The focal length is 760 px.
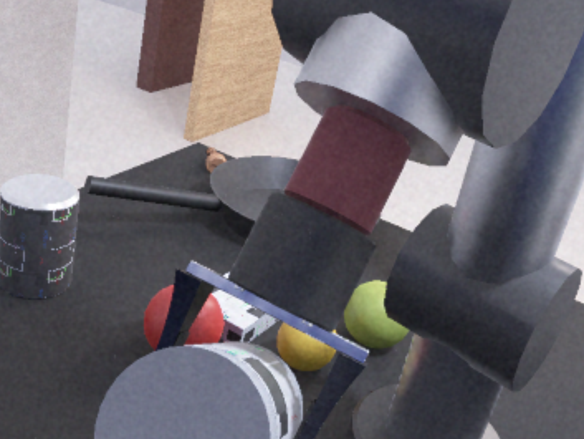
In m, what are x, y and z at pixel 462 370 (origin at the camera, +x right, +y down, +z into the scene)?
(0.133, 0.117, 0.587)

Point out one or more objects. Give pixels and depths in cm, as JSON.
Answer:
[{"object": "can", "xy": [37, 236], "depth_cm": 74.8}, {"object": "bottle", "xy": [196, 433], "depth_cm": 28.0}]

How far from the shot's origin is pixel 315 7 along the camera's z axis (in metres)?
0.347

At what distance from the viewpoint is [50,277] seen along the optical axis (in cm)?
77.8

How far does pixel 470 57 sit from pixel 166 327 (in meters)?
0.180

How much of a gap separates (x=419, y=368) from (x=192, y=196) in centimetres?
44.0

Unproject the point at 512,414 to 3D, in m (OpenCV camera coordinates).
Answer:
(0.227, 0.201, 0.773)

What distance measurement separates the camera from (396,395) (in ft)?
2.128

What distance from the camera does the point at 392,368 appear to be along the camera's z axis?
803 mm

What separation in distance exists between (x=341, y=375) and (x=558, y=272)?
27.6cm

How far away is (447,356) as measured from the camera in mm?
589

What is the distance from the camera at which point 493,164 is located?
0.520 m

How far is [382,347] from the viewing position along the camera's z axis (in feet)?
2.656

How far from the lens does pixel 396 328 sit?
0.795m
